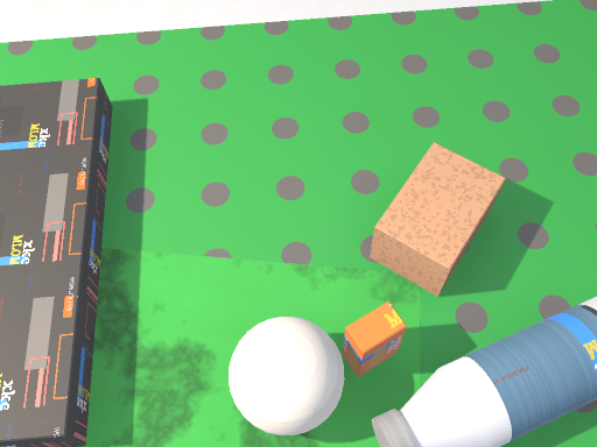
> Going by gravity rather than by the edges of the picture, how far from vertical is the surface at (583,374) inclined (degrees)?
61 deg
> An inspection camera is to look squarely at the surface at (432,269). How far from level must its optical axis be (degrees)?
0 deg
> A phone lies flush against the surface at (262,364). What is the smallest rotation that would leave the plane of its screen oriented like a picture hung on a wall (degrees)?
68 deg
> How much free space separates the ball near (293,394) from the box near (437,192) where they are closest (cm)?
6.9cm
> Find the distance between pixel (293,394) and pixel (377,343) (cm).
5.3cm
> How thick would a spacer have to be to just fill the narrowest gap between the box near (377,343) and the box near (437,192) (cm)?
3.9cm
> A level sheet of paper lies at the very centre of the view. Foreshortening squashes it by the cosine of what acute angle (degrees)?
29 deg
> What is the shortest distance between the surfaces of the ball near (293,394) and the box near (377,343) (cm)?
0.7cm
